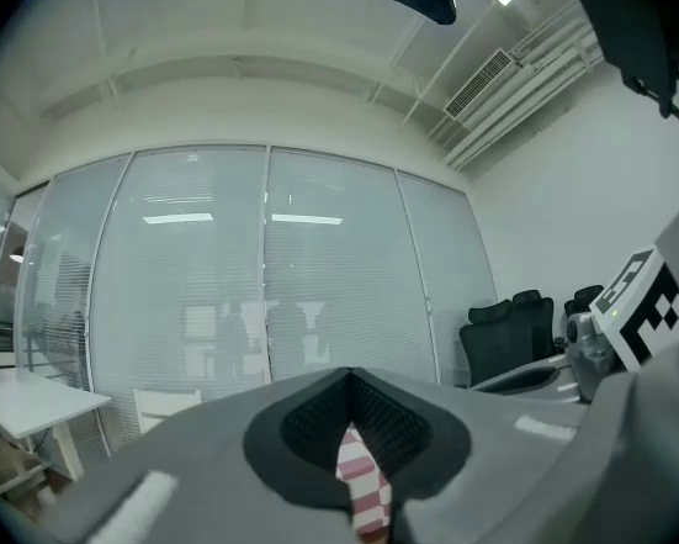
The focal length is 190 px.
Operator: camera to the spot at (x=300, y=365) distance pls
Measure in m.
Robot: 0.867 meters
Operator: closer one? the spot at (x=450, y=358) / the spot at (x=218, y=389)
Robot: the spot at (x=218, y=389)
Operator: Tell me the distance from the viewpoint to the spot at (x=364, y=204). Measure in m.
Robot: 1.273 meters
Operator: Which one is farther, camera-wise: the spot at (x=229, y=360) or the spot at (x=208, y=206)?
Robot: the spot at (x=208, y=206)
